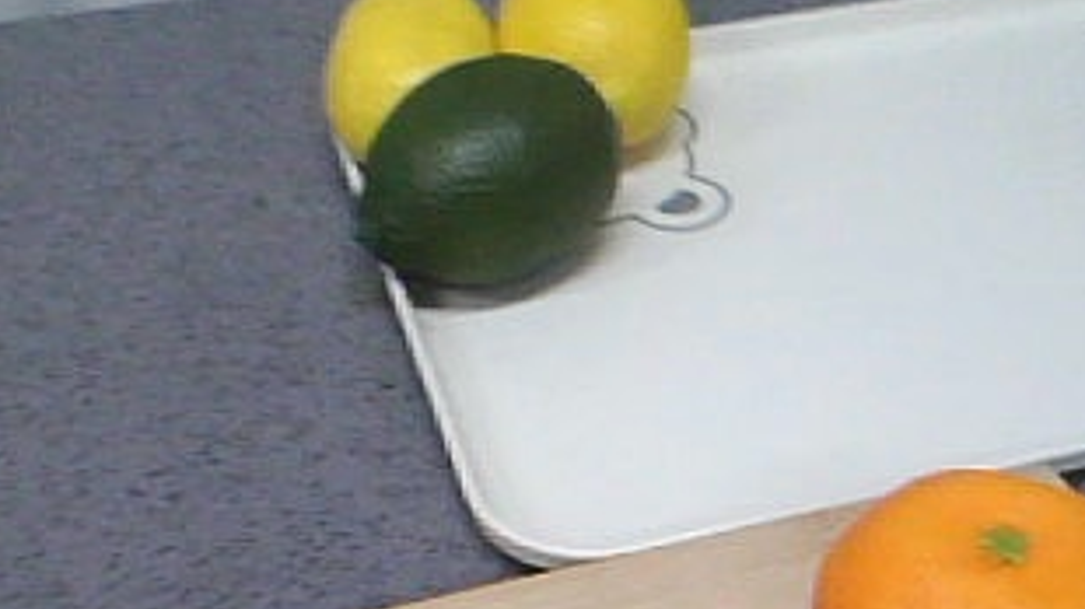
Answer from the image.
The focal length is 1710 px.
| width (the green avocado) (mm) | 75 |
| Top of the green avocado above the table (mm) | 65 |
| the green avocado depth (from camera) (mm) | 499 |
